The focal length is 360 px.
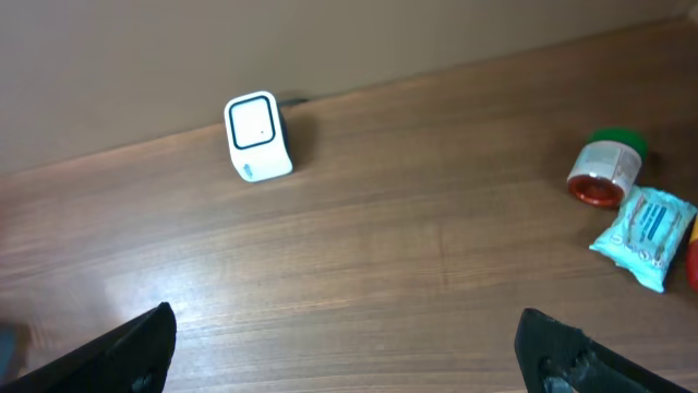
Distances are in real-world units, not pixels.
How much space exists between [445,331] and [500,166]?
253 mm

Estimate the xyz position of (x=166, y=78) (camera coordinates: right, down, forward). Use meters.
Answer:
(-0.299, -0.195, 0.585)

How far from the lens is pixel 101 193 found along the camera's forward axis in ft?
2.193

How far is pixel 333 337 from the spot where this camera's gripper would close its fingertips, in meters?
0.400

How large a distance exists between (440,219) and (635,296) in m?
0.243

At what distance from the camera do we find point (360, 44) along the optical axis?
56.9 cm

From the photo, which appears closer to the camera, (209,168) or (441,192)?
(441,192)

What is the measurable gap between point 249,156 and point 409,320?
338 mm

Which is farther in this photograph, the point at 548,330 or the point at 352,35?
the point at 352,35

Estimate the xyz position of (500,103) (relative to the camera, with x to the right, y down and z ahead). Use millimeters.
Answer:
(253, -151, 578)

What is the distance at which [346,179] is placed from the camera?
1.873ft

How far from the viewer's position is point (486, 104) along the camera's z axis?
0.583 metres

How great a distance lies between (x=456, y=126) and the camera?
0.575 meters

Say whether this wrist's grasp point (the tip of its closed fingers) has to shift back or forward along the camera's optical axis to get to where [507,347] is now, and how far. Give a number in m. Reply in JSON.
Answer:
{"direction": "forward", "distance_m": 0.323}

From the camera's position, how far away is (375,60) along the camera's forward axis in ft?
1.971

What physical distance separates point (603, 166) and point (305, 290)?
0.414 m

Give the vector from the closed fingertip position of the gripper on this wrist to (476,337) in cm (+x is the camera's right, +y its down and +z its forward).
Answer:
(15.9, 13.9, 33.4)

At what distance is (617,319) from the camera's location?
16.04 inches

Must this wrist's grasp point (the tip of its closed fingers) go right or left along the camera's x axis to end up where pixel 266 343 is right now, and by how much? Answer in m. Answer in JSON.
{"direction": "left", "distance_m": 0.107}

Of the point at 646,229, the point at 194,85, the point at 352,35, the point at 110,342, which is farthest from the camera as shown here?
the point at 194,85

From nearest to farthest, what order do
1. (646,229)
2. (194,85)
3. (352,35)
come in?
(646,229) < (352,35) < (194,85)

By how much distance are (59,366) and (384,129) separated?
0.568 m

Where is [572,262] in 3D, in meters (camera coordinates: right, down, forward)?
(0.287, 0.086, 0.446)

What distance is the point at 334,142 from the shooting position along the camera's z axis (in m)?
0.610

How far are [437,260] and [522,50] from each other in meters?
0.411

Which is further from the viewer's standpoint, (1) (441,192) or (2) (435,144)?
(2) (435,144)

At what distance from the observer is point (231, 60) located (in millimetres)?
570
